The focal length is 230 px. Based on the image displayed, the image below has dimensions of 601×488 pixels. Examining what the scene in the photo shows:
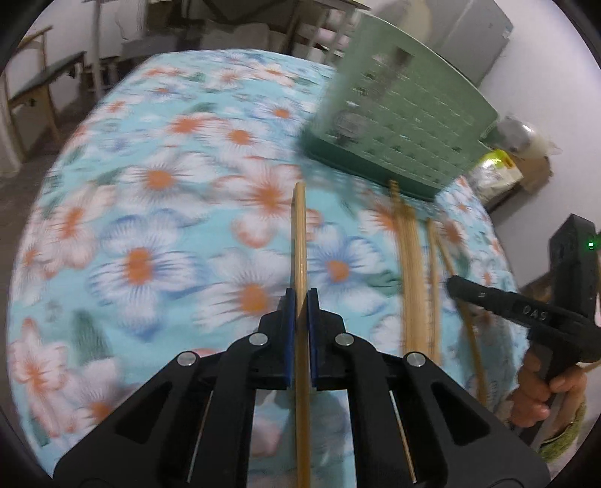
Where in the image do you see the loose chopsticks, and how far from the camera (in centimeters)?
(411, 285), 15.9 centimeters

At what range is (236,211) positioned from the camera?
5.54 inches

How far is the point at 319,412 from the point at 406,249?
137mm

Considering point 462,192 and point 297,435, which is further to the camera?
point 462,192

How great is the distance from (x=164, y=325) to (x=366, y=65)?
0.668 ft

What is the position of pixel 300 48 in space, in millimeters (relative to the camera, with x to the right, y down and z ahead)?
(-10, -1356, 1226)

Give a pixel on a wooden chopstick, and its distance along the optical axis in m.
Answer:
(299, 233), 0.141 m

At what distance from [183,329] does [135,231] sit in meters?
0.06

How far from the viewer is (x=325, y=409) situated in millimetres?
99

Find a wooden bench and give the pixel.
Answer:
(41, 86)

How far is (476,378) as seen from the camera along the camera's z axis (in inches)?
5.34

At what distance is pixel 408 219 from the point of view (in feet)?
0.65

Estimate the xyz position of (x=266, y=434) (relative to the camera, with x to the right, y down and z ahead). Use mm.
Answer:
(-18, 97, 84)

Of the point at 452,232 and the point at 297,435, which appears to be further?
the point at 452,232

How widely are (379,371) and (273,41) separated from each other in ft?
5.23

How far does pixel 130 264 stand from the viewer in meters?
0.10

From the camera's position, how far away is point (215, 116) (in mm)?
180

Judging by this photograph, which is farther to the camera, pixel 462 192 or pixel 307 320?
pixel 462 192

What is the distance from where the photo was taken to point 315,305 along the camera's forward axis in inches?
4.10

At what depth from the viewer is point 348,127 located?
0.17m
